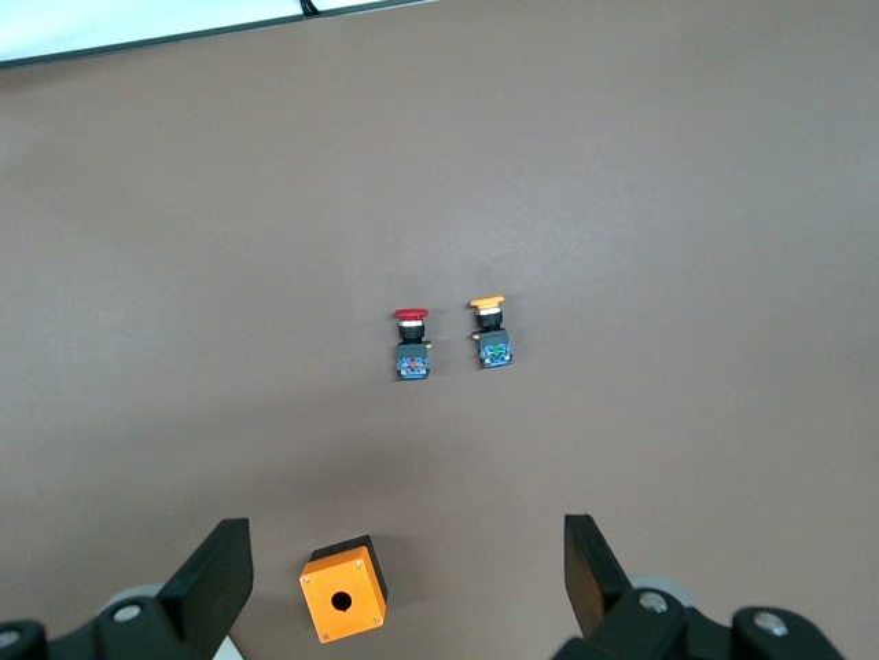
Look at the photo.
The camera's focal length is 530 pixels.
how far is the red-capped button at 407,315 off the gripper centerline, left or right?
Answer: left by 2.4 cm
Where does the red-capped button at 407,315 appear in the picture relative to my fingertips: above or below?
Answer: above
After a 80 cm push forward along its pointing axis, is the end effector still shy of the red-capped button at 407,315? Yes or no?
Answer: no
